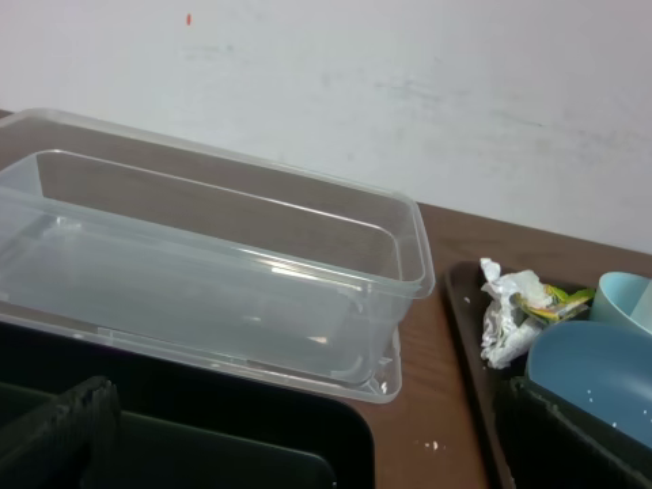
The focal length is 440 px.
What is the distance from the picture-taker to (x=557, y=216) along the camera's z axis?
0.633 metres

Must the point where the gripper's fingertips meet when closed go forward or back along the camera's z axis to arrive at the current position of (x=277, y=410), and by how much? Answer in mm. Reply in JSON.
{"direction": "forward", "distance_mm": 156}

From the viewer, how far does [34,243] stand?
263 millimetres

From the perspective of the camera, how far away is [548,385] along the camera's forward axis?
34.0cm

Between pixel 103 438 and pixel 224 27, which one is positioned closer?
pixel 103 438

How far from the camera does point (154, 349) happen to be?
0.967 feet

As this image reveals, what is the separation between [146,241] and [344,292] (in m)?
0.118

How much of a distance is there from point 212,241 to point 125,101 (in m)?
0.429

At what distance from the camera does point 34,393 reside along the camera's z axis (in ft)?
0.816

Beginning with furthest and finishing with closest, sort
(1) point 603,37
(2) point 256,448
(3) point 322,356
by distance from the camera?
1. (1) point 603,37
2. (3) point 322,356
3. (2) point 256,448

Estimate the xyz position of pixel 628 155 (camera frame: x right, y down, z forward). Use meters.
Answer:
(0.392, -0.116, 0.586)

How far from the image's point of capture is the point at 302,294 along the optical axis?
10.46 inches

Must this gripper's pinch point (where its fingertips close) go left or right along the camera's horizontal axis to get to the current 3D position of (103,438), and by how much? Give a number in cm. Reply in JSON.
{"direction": "left", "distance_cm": 3.9}

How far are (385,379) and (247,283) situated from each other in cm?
13.2

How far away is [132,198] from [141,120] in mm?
259

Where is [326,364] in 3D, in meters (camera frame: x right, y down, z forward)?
(0.000, 0.083, 0.306)

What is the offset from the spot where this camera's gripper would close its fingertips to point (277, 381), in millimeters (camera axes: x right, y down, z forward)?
(-28, 59, 204)

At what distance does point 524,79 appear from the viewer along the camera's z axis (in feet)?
1.786

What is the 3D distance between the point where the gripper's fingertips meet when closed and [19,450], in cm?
5.2

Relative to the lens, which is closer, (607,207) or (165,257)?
(165,257)

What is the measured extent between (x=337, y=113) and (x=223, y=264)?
1.219ft

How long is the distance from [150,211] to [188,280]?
140 mm

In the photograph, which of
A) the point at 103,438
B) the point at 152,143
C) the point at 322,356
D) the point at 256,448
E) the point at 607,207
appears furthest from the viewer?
the point at 607,207

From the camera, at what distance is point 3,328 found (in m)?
0.237

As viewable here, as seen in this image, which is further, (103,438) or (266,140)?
(266,140)

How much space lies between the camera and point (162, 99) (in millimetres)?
570

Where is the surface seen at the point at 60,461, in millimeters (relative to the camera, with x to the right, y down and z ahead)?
(-44, 36, 71)
